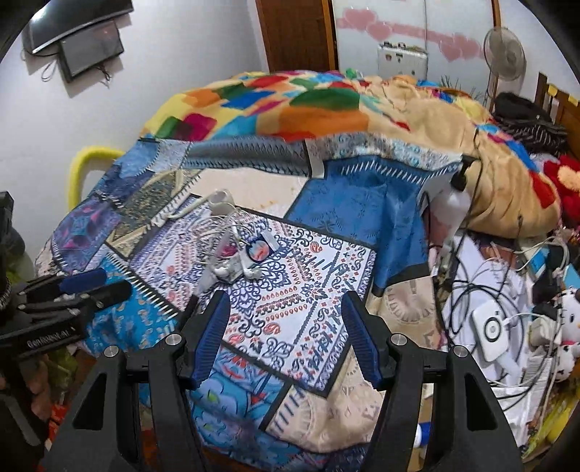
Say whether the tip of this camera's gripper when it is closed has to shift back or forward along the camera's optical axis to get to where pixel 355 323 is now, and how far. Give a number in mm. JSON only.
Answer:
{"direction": "back", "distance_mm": 42}

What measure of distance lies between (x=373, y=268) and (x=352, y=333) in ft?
0.55

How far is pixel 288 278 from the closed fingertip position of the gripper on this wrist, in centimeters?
11.7

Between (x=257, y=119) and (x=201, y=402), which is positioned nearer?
(x=201, y=402)

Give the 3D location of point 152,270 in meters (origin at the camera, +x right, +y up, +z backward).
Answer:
(-0.190, -0.043, -0.286)

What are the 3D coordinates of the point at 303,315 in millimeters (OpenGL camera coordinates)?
(21, -76, -218)

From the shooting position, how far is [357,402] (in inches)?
6.61

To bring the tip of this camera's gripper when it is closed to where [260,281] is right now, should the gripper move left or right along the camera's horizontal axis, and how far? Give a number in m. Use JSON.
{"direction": "left", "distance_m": 0.027}

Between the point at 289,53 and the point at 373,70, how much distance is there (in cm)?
118.2

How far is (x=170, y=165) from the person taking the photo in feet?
1.99

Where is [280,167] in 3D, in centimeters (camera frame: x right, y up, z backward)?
(-0.5, 15.2, -45.0)

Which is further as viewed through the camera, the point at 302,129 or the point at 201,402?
the point at 302,129

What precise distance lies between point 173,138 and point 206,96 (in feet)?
0.67

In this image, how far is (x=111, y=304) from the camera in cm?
13.2

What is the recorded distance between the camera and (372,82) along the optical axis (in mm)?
759

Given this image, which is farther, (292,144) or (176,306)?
(292,144)

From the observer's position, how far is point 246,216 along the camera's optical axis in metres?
0.32

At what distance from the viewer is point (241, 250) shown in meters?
0.26

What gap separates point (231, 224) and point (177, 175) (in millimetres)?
239

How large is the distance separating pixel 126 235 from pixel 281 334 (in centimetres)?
34.5

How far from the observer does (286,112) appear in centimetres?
41.3

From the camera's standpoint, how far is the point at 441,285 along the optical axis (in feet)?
0.94

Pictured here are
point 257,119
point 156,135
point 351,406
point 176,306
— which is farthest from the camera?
point 156,135

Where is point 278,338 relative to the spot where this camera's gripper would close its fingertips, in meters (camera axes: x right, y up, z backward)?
(-0.006, -0.060, -0.078)

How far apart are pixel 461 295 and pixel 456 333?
0.07m

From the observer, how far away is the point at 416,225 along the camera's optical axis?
216mm

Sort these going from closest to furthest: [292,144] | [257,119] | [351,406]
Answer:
1. [351,406]
2. [292,144]
3. [257,119]
